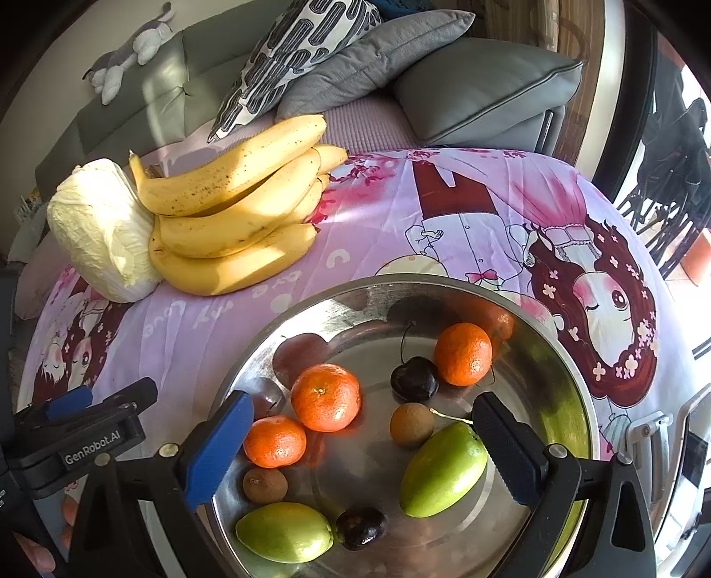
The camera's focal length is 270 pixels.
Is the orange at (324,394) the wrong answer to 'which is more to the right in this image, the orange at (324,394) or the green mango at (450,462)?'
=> yes
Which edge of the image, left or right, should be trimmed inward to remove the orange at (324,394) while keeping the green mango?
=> left
